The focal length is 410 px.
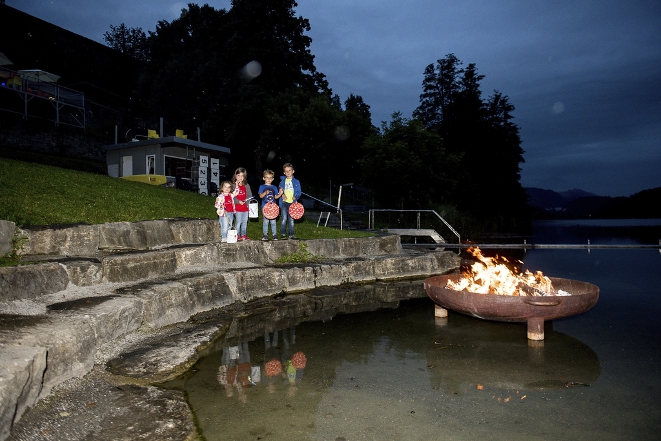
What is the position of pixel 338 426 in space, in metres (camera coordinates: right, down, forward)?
(0.07, 1.74, 3.48)

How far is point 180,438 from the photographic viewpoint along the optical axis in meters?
3.19

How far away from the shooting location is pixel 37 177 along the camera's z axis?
9.84 metres

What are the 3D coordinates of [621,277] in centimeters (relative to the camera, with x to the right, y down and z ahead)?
(809, 158, 1151)

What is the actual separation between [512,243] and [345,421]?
23628 millimetres

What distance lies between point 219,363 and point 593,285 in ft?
16.9

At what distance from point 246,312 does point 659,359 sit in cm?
576

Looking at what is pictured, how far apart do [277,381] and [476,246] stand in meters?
17.0

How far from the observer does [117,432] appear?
3172mm

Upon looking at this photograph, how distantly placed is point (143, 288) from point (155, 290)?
0.21m

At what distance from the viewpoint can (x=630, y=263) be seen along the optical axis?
14445 mm

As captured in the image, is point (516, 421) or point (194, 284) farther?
point (194, 284)

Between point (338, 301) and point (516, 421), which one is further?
point (338, 301)

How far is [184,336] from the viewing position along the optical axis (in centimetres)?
541

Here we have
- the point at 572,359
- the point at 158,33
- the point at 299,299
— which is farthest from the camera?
the point at 158,33

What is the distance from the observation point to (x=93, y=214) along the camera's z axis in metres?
8.30

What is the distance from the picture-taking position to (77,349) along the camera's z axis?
4.06 meters

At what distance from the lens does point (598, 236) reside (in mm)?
31422

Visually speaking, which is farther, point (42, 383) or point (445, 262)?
point (445, 262)

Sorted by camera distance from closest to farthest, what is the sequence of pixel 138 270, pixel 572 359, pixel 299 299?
pixel 572 359 < pixel 138 270 < pixel 299 299

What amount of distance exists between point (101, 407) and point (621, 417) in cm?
455

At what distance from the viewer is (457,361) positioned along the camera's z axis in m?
5.03

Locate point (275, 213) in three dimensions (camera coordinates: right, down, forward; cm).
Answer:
(-132, -17, 985)
